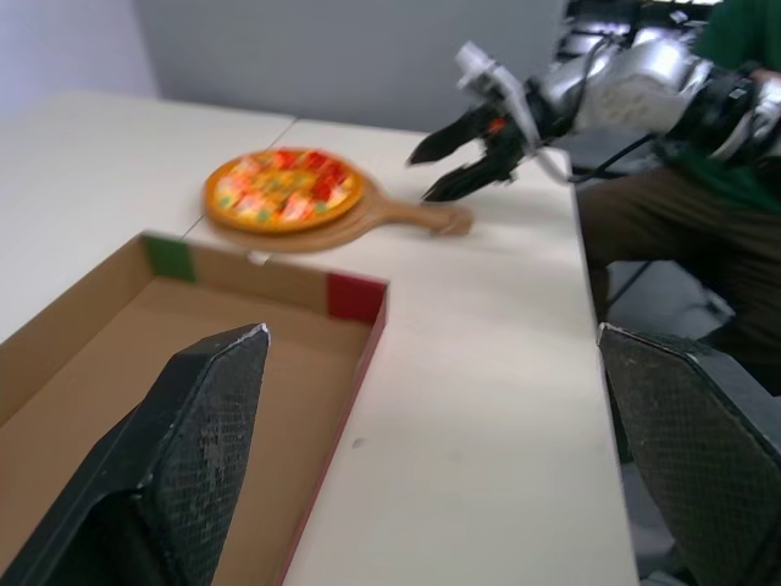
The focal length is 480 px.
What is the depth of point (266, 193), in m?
0.492
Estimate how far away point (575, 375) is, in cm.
36.3
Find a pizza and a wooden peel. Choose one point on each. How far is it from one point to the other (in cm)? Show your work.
Pizza: pixel (286, 189), depth ≈ 50.0 cm
Wooden peel: pixel (375, 210), depth ≈ 50.6 cm
Difference across the image ≈ 9.5 cm
Depth difference = 50.6 - 50.0 = 0.6 cm
Straight-line distance = sqrt(difference across the image^2 + depth difference^2) = sqrt(9.5^2 + 0.6^2) = 9.5 cm
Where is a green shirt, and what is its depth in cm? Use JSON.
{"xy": [741, 33], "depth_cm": 81.9}
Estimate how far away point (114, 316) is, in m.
0.377
